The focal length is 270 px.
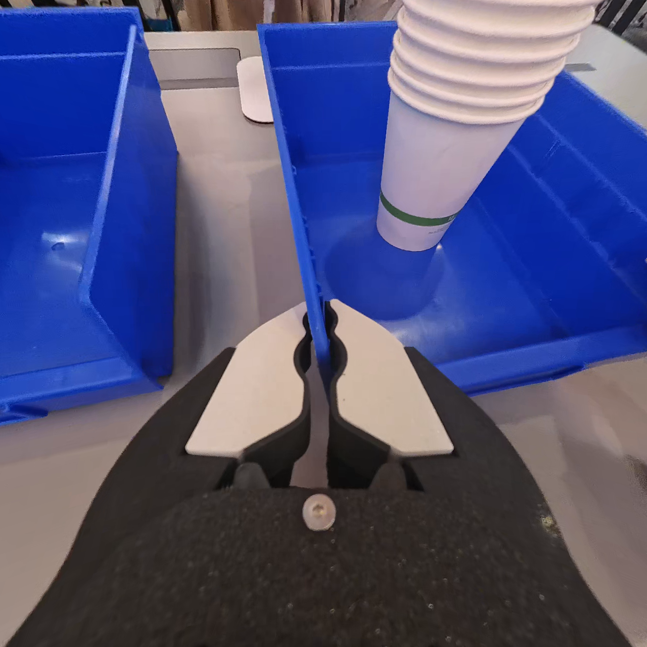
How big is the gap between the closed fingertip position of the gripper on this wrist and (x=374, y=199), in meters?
0.179

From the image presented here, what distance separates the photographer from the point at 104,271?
113 mm

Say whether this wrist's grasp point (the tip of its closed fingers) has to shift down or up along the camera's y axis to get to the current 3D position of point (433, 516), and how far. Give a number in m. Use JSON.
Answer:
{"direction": "down", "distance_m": 0.044}

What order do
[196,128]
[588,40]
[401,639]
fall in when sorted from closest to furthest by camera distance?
1. [401,639]
2. [196,128]
3. [588,40]

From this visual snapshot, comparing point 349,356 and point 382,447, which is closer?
point 382,447

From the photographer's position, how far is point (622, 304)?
173 millimetres

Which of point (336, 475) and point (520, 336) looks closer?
point (336, 475)

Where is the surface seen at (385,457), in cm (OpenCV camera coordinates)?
(1.4, 3.1, 6.4)

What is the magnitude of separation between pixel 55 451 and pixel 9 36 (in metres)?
0.318

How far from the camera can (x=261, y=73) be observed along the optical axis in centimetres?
37.5

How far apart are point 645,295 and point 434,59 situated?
181 mm

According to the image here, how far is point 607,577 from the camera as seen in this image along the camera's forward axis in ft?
0.488

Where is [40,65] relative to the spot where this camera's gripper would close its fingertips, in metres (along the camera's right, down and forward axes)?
(-0.232, -0.204, 0.081)

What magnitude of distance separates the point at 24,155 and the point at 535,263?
495 mm

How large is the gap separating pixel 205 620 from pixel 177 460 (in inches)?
1.20

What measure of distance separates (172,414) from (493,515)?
0.076m

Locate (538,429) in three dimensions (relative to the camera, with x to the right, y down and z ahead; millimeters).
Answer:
(145, 71, 183)

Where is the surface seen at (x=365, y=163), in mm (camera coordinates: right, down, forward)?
(46, -173, 294)

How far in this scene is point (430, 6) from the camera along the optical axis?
119mm

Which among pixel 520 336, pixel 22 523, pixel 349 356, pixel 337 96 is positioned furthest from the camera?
pixel 337 96

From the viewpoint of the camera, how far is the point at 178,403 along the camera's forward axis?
2.94 inches

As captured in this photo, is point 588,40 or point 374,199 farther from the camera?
point 588,40

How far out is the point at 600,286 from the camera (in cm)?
18.4

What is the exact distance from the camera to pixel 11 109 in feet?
0.804

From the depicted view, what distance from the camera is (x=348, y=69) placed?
0.239 metres

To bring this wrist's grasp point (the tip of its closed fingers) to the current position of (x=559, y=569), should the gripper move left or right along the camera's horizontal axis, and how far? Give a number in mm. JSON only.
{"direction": "right", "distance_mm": 41}
